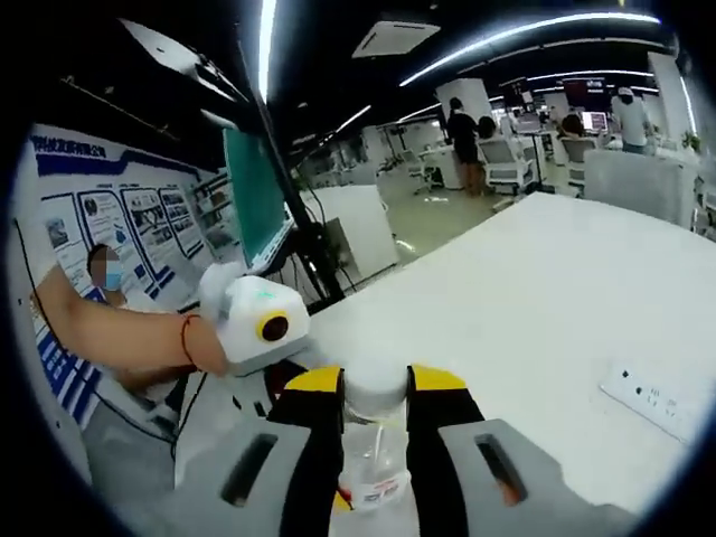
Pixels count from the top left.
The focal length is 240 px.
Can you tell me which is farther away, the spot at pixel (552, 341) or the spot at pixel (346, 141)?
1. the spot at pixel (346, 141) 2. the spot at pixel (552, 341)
1

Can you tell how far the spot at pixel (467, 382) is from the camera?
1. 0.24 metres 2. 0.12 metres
1

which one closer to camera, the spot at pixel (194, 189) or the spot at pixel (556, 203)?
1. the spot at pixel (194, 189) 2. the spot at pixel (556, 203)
2

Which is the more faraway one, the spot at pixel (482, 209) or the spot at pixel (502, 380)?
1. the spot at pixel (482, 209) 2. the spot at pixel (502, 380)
1

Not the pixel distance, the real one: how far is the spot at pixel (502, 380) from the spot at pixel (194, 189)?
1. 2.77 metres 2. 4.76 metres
2

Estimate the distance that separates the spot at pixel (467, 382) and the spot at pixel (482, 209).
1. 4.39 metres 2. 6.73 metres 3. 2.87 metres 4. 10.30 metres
3

